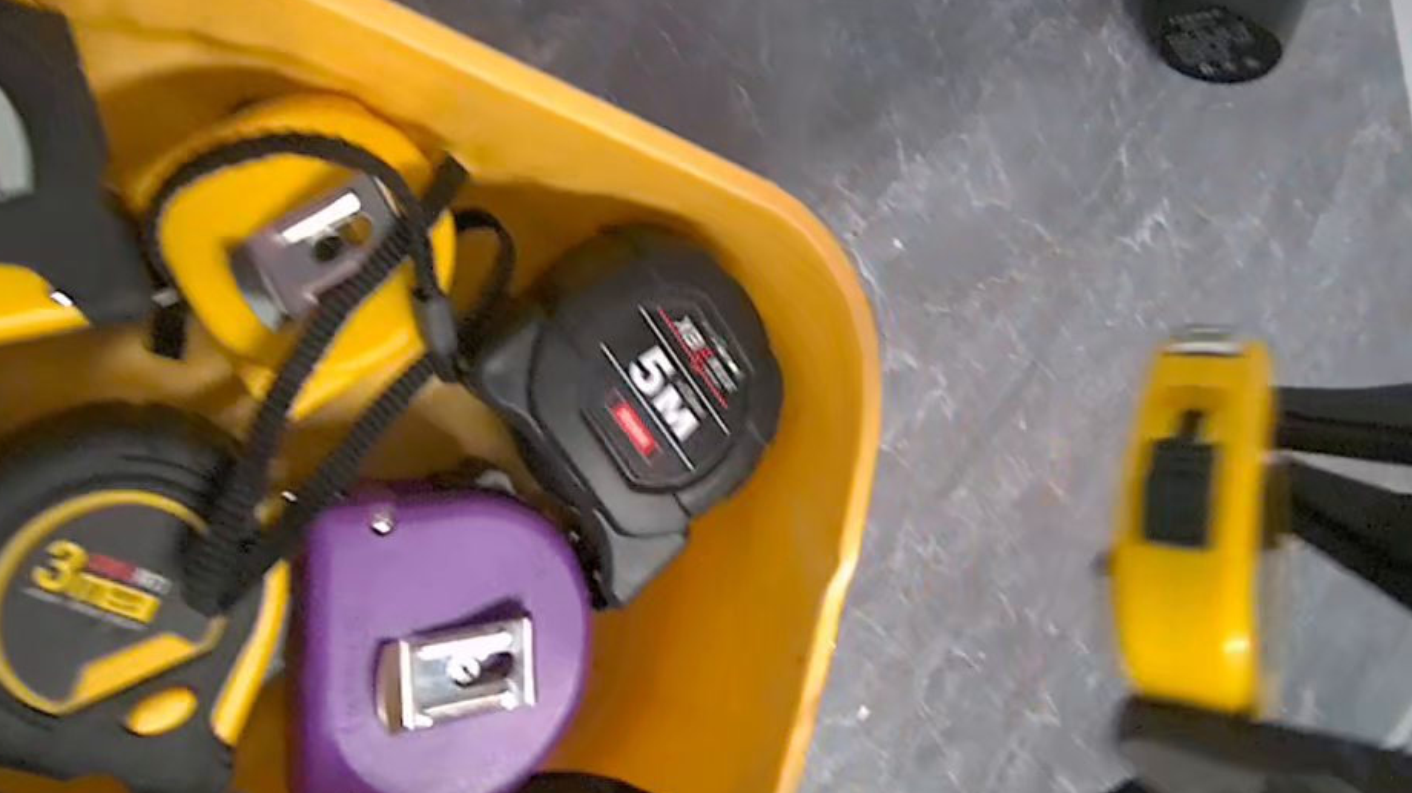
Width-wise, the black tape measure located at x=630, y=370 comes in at 6.7 centimetres.
